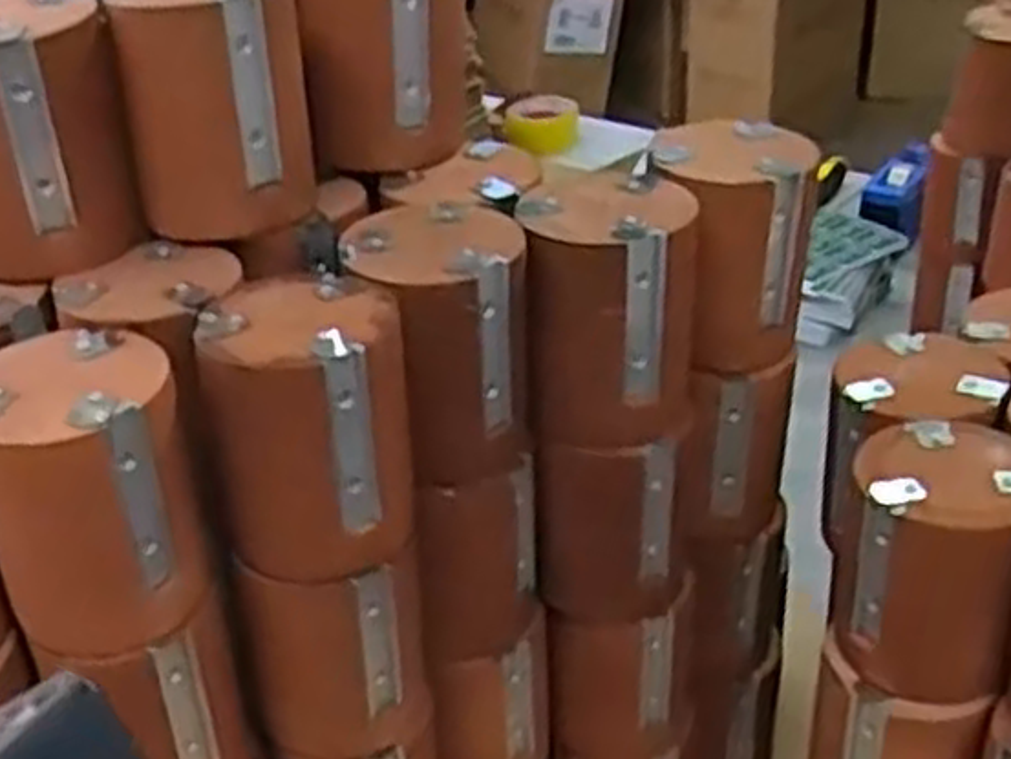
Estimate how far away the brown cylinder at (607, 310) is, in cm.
56.4
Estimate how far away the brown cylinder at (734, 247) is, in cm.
62.0
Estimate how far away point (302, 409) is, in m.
0.468
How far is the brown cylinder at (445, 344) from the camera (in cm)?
55.3
